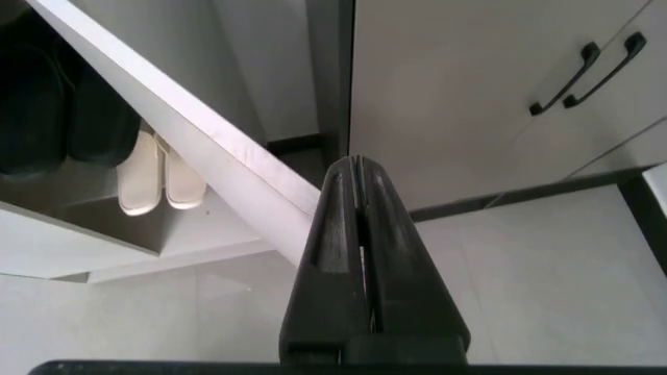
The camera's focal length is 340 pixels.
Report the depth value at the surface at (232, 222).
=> 86.1cm.
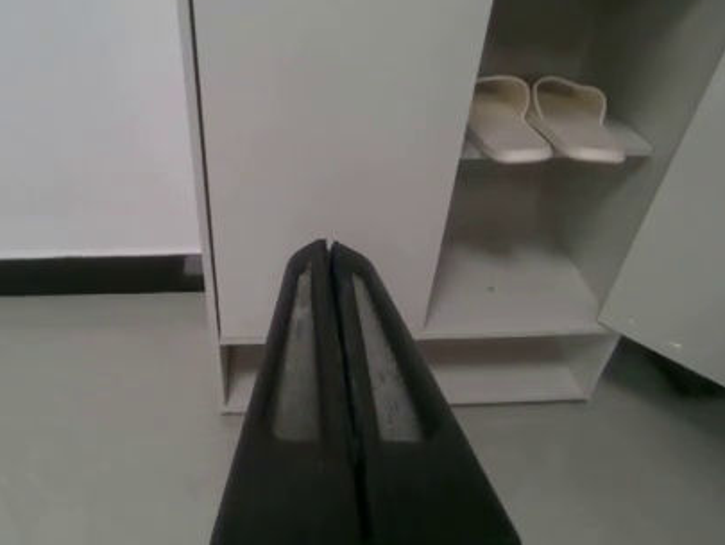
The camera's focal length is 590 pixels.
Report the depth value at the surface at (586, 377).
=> 76.5cm.
